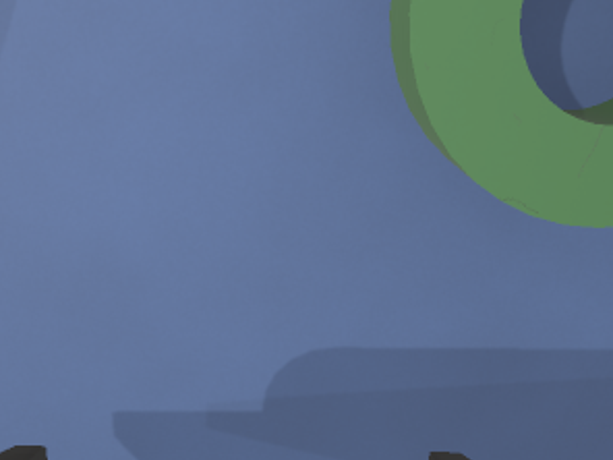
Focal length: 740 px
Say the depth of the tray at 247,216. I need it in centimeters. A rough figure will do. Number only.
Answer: 13
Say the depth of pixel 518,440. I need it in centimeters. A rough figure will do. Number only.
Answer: 15
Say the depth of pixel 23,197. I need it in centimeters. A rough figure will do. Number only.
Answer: 13
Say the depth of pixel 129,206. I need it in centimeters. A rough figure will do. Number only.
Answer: 13
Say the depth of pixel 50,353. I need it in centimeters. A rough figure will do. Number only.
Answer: 14
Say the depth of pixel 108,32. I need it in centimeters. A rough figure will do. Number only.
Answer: 12
